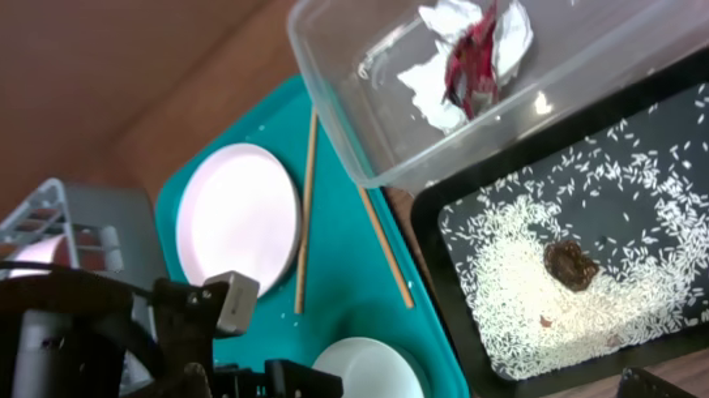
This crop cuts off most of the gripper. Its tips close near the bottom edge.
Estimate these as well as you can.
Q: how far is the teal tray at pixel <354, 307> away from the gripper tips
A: Around 13.4 inches, I'd say.
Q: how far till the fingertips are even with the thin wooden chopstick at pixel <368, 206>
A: Around 12.9 inches forward.
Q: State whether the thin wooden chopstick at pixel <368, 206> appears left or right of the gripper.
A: For the thin wooden chopstick at pixel <368, 206>, it's left.
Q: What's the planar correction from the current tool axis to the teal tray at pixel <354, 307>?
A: The alignment correction needed for the teal tray at pixel <354, 307> in gripper coordinates is 2.3 inches left and 6.9 inches down.
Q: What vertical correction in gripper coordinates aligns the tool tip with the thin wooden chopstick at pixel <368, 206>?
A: For the arm to point straight at the thin wooden chopstick at pixel <368, 206>, its up/down shift in the tool frame is 3.2 inches down.
